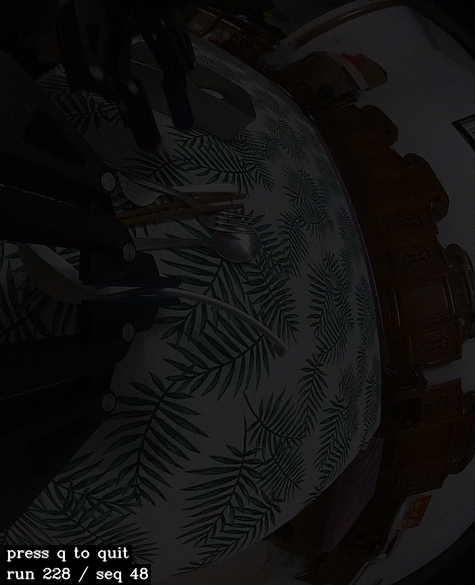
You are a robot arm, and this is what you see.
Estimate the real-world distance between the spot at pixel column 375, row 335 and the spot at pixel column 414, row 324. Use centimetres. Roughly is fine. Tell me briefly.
They're about 70 cm apart.
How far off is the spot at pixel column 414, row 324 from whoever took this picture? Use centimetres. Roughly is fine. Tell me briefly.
86 cm from the camera.
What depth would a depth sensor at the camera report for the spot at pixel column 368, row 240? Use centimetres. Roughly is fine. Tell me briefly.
Approximately 110 cm.
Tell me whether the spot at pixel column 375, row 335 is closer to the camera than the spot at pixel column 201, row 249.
Nope.
